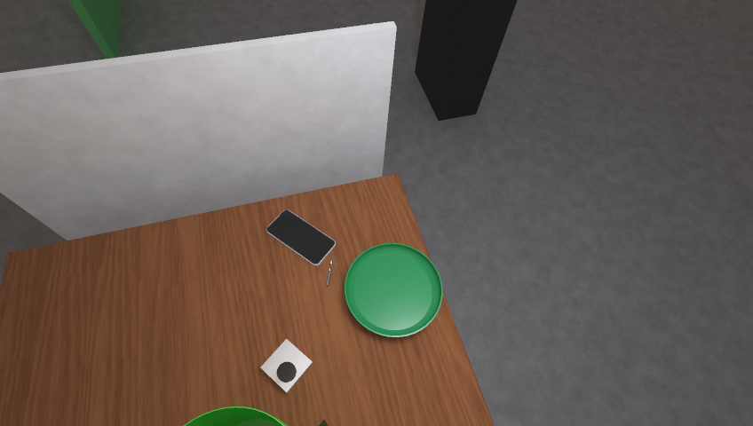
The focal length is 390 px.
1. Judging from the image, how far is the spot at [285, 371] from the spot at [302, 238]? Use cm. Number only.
27.6
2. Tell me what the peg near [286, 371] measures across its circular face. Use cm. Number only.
3.4
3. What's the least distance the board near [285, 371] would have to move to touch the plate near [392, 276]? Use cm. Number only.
11.0
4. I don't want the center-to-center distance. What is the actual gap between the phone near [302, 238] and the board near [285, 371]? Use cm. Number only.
15.8
